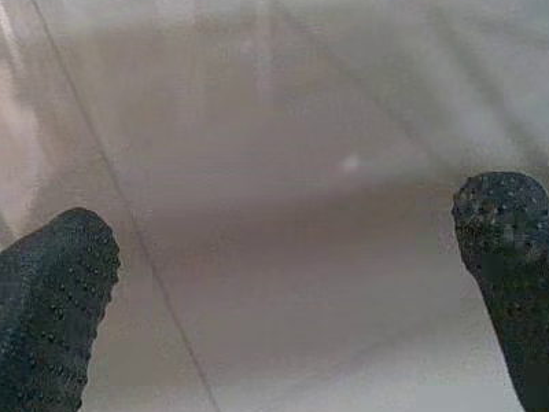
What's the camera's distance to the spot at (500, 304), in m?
That's 0.093 m.
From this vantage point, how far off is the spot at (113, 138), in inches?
It's 40.4 in away.
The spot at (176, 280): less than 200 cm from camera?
yep
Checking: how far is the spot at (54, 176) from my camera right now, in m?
It's roughly 0.971 m from the lens.
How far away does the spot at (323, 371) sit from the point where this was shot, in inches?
The spot at (323, 371) sits about 30.0 in away.
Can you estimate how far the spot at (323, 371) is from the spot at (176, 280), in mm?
Looks like 255 mm.
